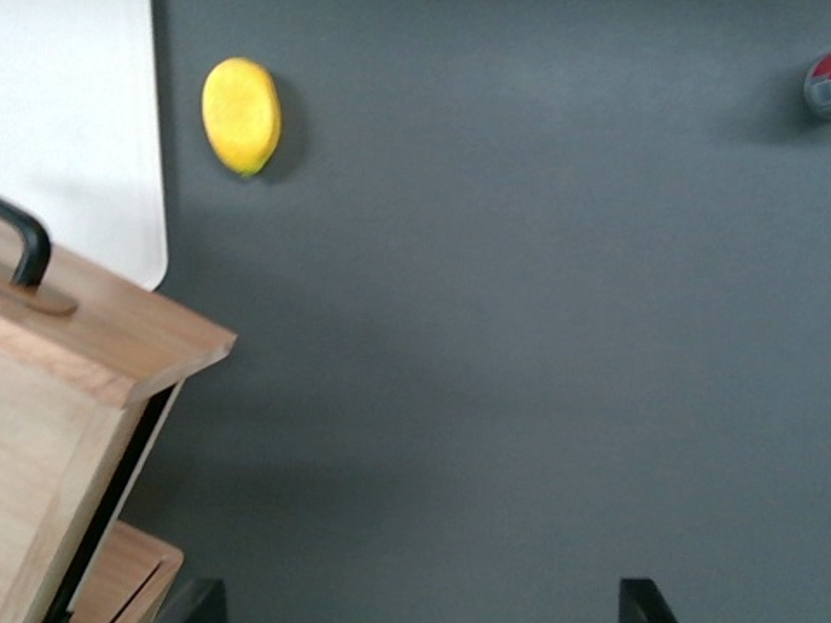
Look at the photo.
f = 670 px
Sideways, where's the handle near <32, 265> compared to the fingertips? In cm, please.
18.9 centimetres to the left.
quick one: wrist camera frame, up or down for the fingers to point at the handle near <32, 265>
Up.
how far ahead of the gripper tips is the handle near <32, 265> along its axis
In cm, please.
16.3 centimetres.
